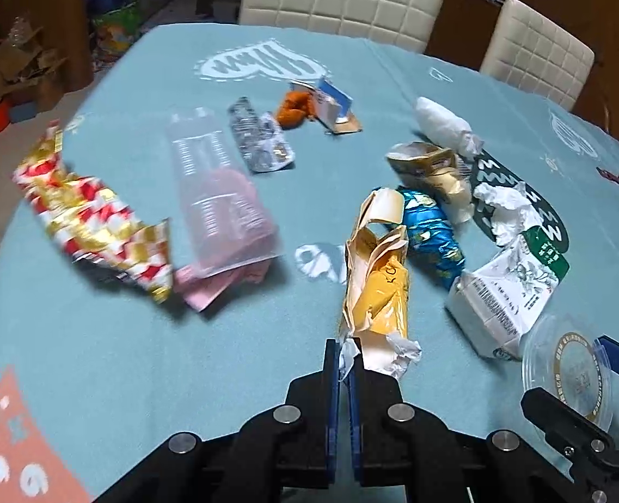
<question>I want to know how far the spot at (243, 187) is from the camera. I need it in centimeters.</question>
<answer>About 18.5 centimeters.</answer>
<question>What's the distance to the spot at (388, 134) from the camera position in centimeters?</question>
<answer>About 32.1 centimeters.</answer>
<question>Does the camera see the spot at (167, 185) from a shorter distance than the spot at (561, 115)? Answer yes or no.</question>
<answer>Yes.</answer>
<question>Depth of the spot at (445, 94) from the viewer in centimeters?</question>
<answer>About 42.3 centimeters.</answer>
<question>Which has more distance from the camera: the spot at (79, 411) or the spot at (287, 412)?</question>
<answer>The spot at (79, 411).</answer>
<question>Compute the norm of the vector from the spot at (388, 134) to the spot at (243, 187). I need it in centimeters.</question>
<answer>About 19.8 centimeters.</answer>
